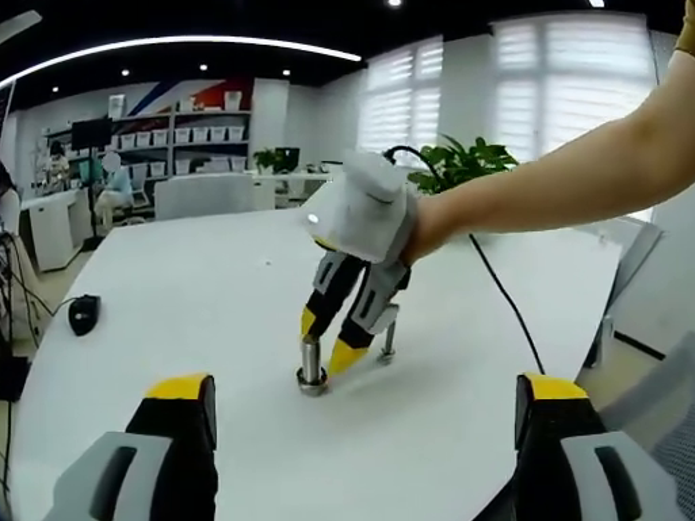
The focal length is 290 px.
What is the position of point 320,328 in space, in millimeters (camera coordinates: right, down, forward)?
(-29, 71, 293)

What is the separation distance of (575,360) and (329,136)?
5.314 m

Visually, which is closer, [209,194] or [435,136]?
[209,194]

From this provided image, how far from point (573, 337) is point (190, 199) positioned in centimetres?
129.0

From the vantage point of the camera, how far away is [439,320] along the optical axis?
1.446 ft

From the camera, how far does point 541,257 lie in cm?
80.5

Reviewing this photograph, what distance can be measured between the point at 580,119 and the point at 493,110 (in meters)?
0.889

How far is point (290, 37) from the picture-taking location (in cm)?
340.3

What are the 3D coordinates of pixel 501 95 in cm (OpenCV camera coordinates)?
(143.0, -153.7, 205.0)

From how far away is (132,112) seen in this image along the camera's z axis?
12.021 feet

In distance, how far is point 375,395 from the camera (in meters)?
0.285

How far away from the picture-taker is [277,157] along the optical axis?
139.57 inches

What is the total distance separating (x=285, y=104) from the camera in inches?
198.23

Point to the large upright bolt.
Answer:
(312, 361)

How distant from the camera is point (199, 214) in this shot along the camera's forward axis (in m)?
1.065

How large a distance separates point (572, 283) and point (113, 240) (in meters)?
1.401

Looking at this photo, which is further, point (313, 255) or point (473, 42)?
point (473, 42)

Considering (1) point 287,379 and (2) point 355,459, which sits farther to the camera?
(1) point 287,379
